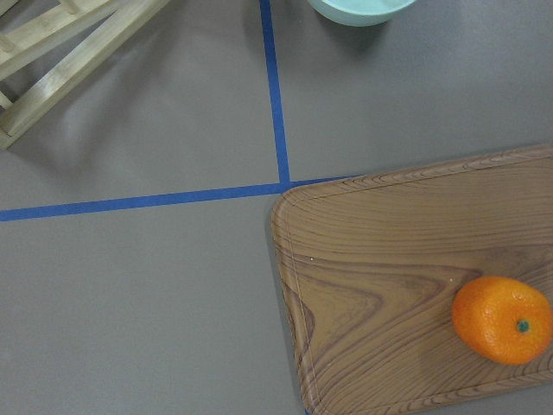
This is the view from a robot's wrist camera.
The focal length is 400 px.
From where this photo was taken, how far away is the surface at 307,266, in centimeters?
Around 37.4 centimeters.
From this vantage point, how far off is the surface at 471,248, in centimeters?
Around 38.4 centimeters.
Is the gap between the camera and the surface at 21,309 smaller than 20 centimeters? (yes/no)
No.
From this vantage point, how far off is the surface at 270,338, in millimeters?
Depth: 374 millimeters.
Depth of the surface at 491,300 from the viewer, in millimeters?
That's 341 millimeters.
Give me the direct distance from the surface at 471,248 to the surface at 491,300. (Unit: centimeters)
About 5.9 centimeters apart.
